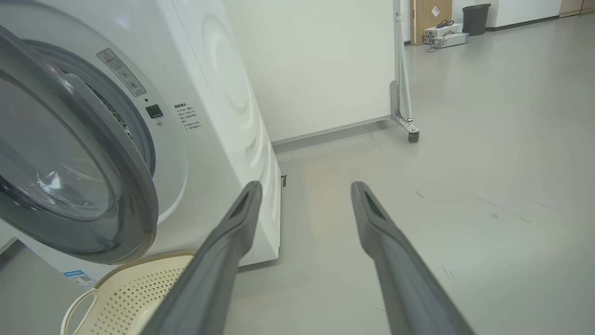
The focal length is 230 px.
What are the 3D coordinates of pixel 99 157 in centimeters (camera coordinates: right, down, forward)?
(-24.3, -3.5, 27.3)

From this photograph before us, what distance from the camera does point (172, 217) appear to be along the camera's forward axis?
484 millimetres

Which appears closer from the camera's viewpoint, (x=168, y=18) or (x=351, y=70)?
(x=168, y=18)

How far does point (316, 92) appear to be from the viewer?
0.957 metres

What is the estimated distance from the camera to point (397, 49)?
909 mm

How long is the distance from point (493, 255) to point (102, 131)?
28.28 inches

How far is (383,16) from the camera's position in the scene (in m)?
0.837

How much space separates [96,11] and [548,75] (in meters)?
1.858

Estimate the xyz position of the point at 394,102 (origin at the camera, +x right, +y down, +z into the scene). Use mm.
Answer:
(421, -363, 986)

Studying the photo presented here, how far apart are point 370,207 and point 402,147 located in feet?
3.024

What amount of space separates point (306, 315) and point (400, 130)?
2.905ft

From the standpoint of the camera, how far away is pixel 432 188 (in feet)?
2.279

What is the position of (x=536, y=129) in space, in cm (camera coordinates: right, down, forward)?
(86.8, -20.4, 79.0)

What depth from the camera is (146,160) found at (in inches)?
16.54

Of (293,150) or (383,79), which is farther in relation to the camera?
(293,150)

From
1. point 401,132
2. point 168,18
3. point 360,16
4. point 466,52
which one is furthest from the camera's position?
point 466,52

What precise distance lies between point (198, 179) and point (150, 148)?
0.327ft

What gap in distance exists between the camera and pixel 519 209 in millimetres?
555

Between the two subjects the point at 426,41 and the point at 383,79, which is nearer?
the point at 383,79

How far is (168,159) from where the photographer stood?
0.427 m

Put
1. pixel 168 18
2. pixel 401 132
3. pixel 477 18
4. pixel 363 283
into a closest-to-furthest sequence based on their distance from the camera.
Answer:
pixel 168 18, pixel 363 283, pixel 401 132, pixel 477 18

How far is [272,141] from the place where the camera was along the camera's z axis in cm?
105.3

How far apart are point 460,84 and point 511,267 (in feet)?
4.170
